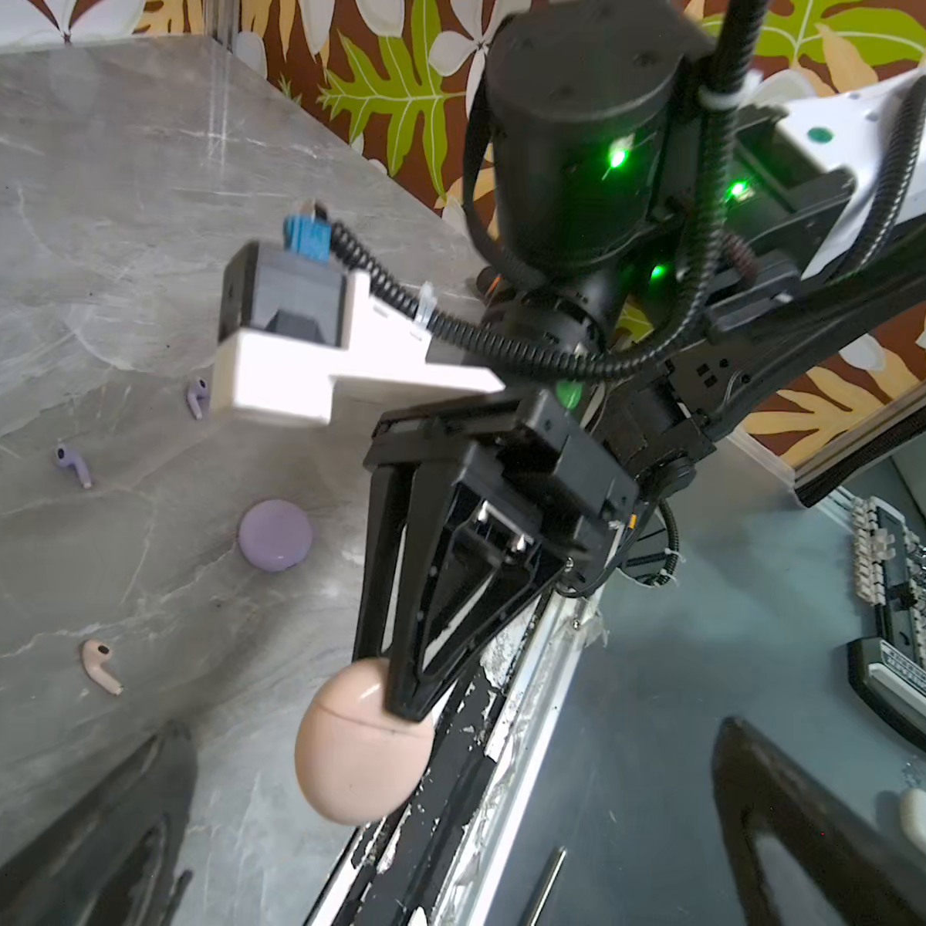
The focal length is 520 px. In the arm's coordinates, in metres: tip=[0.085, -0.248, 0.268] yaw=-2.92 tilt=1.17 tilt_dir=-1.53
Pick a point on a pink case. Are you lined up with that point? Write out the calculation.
Pink case: pixel (357, 755)
Going straight down, the gripper lands at: (328, 814)
Gap right in the image ≈ 0.004 m
Gap up in the image ≈ 0.014 m
Image right, in the arm's axes = (cos(yaw), sin(yaw)) = (cos(-2.92), sin(-2.92)) = (-0.976, -0.220)
Image up, in the arm's axes = (-sin(yaw), cos(yaw)) = (0.220, -0.976)
Move = gap right × image right + gap up × image up = 0.004 × (-0.976, -0.220) + 0.014 × (0.220, -0.976) = (-0.001, -0.015) m
Goal = tip + move = (0.085, -0.248) + (-0.001, -0.015) = (0.084, -0.263) m
Distance to move = √((-0.001)² + (-0.015)²) = 0.015 m
Lined up (within 0.02 m)? 0.015 < 0.02, so yes
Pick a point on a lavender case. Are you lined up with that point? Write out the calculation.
Lavender case: pixel (276, 535)
Going straight down, the gripper lands at: (328, 814)
Gap right in the image ≈ -0.028 m
Gap up in the image ≈ 0.166 m
Image right, in the arm's axes = (cos(yaw), sin(yaw)) = (cos(-2.92), sin(-2.92)) = (-0.976, -0.220)
Image up, in the arm's axes = (-sin(yaw), cos(yaw)) = (0.220, -0.976)
Move = gap right × image right + gap up × image up = -0.028 × (-0.976, -0.220) + 0.166 × (0.220, -0.976) = (0.064, -0.156) m
Goal = tip + move = (0.085, -0.248) + (0.064, -0.156) = (0.149, -0.404) m
Distance to move = √(0.064² + (-0.156)²) = 0.169 m
Lined up (within 0.02 m)? 0.169 ≥ 0.02, so no
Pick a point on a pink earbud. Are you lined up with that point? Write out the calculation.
Pink earbud: pixel (95, 668)
Going straight down, the gripper lands at: (328, 814)
Gap right in the image ≈ -0.109 m
Gap up in the image ≈ 0.076 m
Image right, in the arm's axes = (cos(yaw), sin(yaw)) = (cos(-2.92), sin(-2.92)) = (-0.976, -0.220)
Image up, in the arm's axes = (-sin(yaw), cos(yaw)) = (0.220, -0.976)
Move = gap right × image right + gap up × image up = -0.109 × (-0.976, -0.220) + 0.076 × (0.220, -0.976) = (0.123, -0.050) m
Goal = tip + move = (0.085, -0.248) + (0.123, -0.050) = (0.208, -0.298) m
Distance to move = √(0.123² + (-0.050)²) = 0.133 m
Lined up (within 0.02 m)? 0.133 ≥ 0.02, so no
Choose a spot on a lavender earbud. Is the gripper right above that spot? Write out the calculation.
Lavender earbud: pixel (76, 463)
Going straight down, the gripper lands at: (328, 814)
Gap right in the image ≈ -0.165 m
Gap up in the image ≈ 0.195 m
Image right, in the arm's axes = (cos(yaw), sin(yaw)) = (cos(-2.92), sin(-2.92)) = (-0.976, -0.220)
Image up, in the arm's axes = (-sin(yaw), cos(yaw)) = (0.220, -0.976)
Move = gap right × image right + gap up × image up = -0.165 × (-0.976, -0.220) + 0.195 × (0.220, -0.976) = (0.204, -0.154) m
Goal = tip + move = (0.085, -0.248) + (0.204, -0.154) = (0.289, -0.402) m
Distance to move = √(0.204² + (-0.154)²) = 0.256 m
Lined up (within 0.02 m)? 0.256 ≥ 0.02, so no
